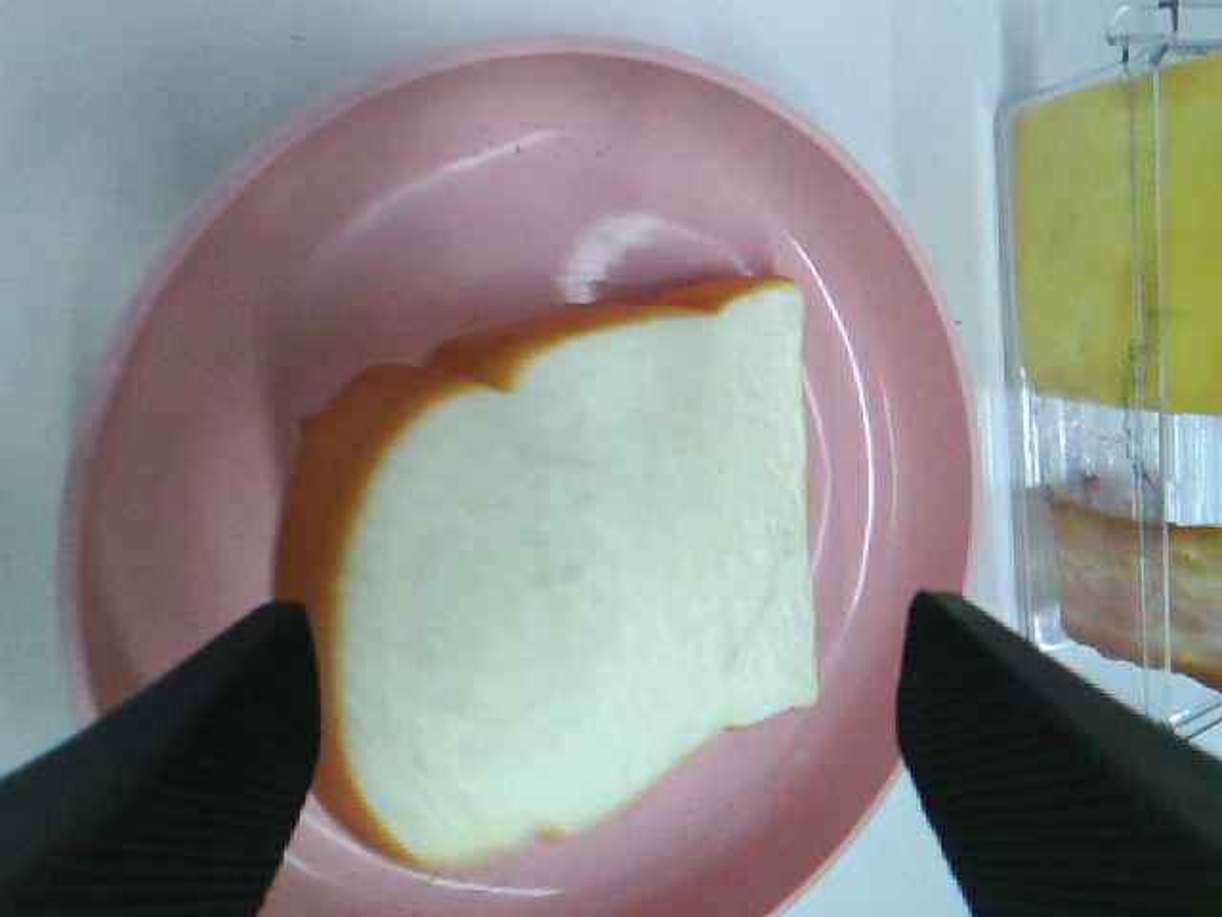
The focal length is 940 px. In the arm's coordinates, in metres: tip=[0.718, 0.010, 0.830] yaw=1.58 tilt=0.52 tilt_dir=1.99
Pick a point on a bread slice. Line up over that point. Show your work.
Bread slice: pixel (545, 554)
Where the gripper would land: (474, 559)
Offset right in the picture ≈ 0.014 m
Offset up in the picture ≈ -0.002 m
Picture right, in the arm's axes = (cos(yaw), sin(yaw)) = (cos(1.58), sin(1.58)) = (-0.009, 1.000)
Picture up, in the arm's axes = (-sin(yaw), cos(yaw)) = (-1.000, -0.009)
Move = offset right × picture right + offset up × picture up = 0.014 × (-0.009, 1.000) + (-0.002) × (-1.000, -0.009) = (0.002, 0.014) m
Goal = tip + move = (0.718, 0.010) + (0.002, 0.014) = (0.720, 0.024) m
Length of the move = √(0.002² + 0.014²) = 0.014 m
Lined up to begin with (within 0.02 m)? 0.014 < 0.02, so yes
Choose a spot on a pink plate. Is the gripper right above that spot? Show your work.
Pink plate: pixel (503, 180)
Where the gripper would land: (474, 559)
Offset right in the picture ≈ 0.025 m
Offset up in the picture ≈ 0.067 m
Picture right, in the arm's axes = (cos(yaw), sin(yaw)) = (cos(1.58), sin(1.58)) = (-0.009, 1.000)
Picture up, in the arm's axes = (-sin(yaw), cos(yaw)) = (-1.000, -0.009)
Move = offset right × picture right + offset up × picture up = 0.025 × (-0.009, 1.000) + 0.067 × (-1.000, -0.009) = (-0.067, 0.024) m
Goal = tip + move = (0.718, 0.010) + (-0.067, 0.024) = (0.651, 0.034) m
Length of the move = √((-0.067)² + 0.024²) = 0.071 m
Lined up (within 0.02 m)? 0.071 ≥ 0.02, so no
